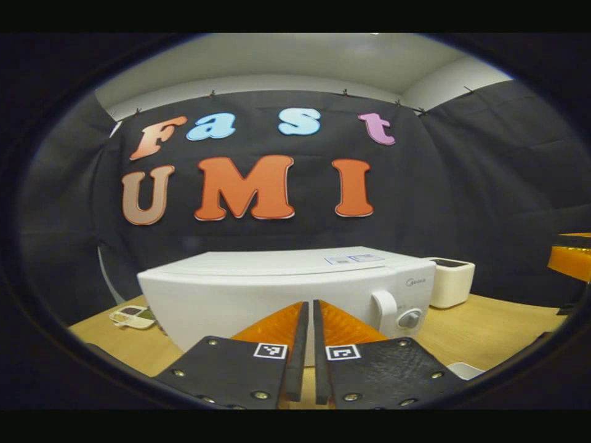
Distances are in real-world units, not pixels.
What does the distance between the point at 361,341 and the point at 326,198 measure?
70.8 centimetres

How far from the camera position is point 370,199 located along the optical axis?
78.6cm

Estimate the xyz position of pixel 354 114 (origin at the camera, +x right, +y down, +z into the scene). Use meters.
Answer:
(0.308, -0.663, 0.884)

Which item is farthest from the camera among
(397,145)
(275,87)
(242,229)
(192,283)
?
(275,87)

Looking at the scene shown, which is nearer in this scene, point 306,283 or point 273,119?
point 306,283

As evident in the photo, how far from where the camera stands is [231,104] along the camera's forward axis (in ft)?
3.022

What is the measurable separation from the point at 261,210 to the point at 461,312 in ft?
2.484

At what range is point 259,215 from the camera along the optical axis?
2.369 ft

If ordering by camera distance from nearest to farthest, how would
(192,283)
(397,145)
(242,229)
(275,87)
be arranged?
1. (192,283)
2. (242,229)
3. (397,145)
4. (275,87)

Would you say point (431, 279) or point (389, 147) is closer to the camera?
point (431, 279)

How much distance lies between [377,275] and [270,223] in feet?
1.886

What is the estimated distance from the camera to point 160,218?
2.270 ft

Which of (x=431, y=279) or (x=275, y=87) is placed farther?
(x=275, y=87)

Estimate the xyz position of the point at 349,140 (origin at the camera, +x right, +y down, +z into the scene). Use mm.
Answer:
(256, -448, 856)

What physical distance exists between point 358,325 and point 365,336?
0.014 metres

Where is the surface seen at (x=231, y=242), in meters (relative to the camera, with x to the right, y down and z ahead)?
(-0.247, 0.091, 0.722)

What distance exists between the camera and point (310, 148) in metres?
0.823

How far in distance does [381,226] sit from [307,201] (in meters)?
0.339

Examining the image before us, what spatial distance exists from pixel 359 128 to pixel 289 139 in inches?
15.07

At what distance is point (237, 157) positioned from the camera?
78.0 cm

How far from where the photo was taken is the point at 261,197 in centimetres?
73.4

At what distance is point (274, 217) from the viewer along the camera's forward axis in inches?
28.59

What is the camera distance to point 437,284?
1.229 feet
